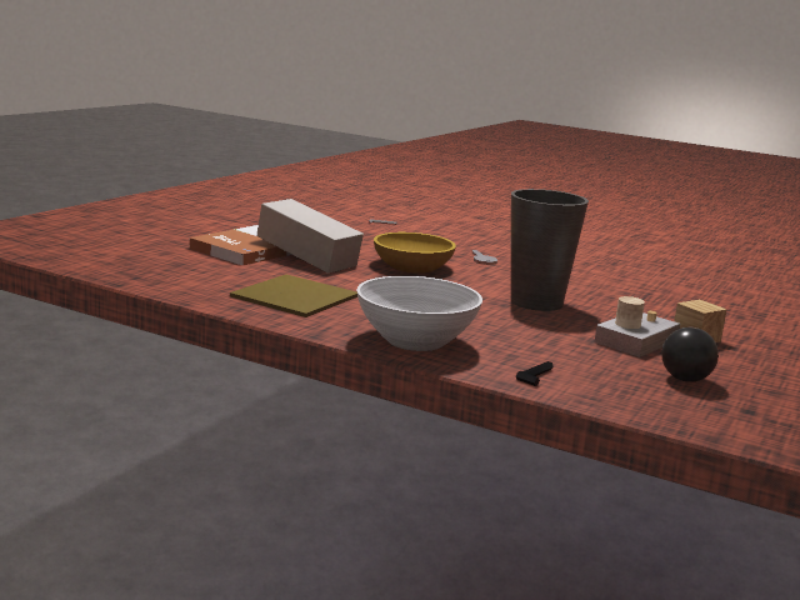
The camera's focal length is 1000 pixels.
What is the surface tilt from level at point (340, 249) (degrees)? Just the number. 81
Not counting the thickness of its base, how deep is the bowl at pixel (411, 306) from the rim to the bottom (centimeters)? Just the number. 3.6
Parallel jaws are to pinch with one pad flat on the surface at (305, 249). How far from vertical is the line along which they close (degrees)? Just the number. 90
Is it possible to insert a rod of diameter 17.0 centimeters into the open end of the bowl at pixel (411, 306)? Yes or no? no
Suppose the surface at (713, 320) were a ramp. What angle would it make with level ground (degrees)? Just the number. 90
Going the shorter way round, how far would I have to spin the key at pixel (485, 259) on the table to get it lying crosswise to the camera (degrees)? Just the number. 75
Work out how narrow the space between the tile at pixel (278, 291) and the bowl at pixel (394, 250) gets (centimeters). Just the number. 8.4
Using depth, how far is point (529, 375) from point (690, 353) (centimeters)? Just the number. 11.9
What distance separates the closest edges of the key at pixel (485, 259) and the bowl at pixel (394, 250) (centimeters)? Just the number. 3.9
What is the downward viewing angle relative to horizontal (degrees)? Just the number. 17
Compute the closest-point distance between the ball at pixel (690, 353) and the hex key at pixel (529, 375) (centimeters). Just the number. 8.1
